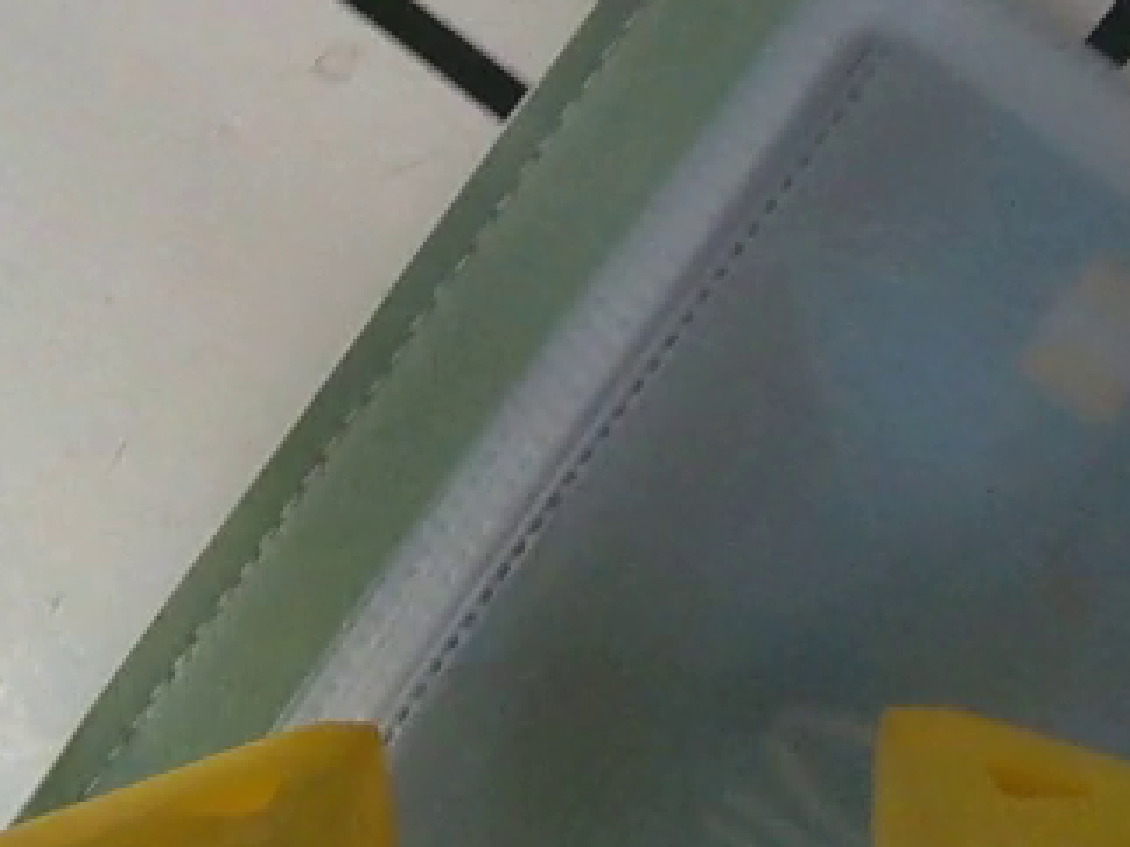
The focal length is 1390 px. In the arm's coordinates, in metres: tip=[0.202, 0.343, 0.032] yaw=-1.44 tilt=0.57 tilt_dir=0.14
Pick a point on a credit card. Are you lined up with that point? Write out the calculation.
Credit card: at (1019, 547)
Going straight down, the gripper lands at: (624, 775)
Gap right in the image ≈ 0.029 m
Gap up in the image ≈ 0.015 m
Image right, in the arm's axes = (cos(yaw), sin(yaw)) = (cos(-1.44), sin(-1.44)) = (0.130, -0.991)
Image up, in the arm's axes = (-sin(yaw), cos(yaw)) = (0.991, 0.130)
Move = gap right × image right + gap up × image up = 0.029 × (0.130, -0.991) + 0.015 × (0.991, 0.130) = (0.019, -0.027) m
New position = tip + move = (0.202, 0.343) + (0.019, -0.027) = (0.221, 0.316) m
Distance to move = √(0.019² + (-0.027)²) = 0.033 m
Lined up (within 0.02 m)? 0.033 ≥ 0.02, so no
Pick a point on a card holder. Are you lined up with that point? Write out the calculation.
Card holder: at (523, 376)
Going straight down, the gripper lands at: (624, 775)
Gap right in the image ≈ -0.007 m
Gap up in the image ≈ 0.028 m
Image right, in the arm's axes = (cos(yaw), sin(yaw)) = (cos(-1.44), sin(-1.44)) = (0.130, -0.991)
Image up, in the arm's axes = (-sin(yaw), cos(yaw)) = (0.991, 0.130)
Move = gap right × image right + gap up × image up = -0.007 × (0.130, -0.991) + 0.028 × (0.991, 0.130) = (0.027, 0.011) m
New position = tip + move = (0.202, 0.343) + (0.027, 0.011) = (0.229, 0.354) m
Distance to move = √(0.027² + 0.011²) = 0.029 m
Lined up (within 0.02 m)? 0.029 ≥ 0.02, so no
